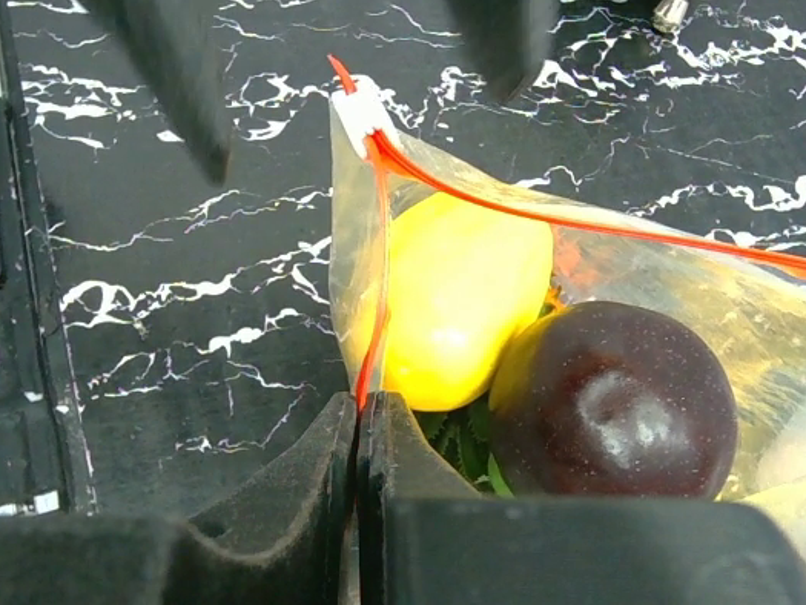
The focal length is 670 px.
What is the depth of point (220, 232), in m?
0.387
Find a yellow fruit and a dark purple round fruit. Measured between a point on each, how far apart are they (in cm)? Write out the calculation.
Yellow fruit: pixel (467, 252), depth ~ 18.5 cm
Dark purple round fruit: pixel (611, 406), depth ~ 16.0 cm
Gap in the image plane ~ 5.1 cm
Depth gap = 18.5 - 16.0 = 2.5 cm
Straight-line distance = sqrt(gap in the image plane**2 + depth gap**2) = sqrt(5.1**2 + 2.5**2) = 5.7 cm
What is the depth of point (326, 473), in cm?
9.5
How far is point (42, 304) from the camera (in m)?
0.348
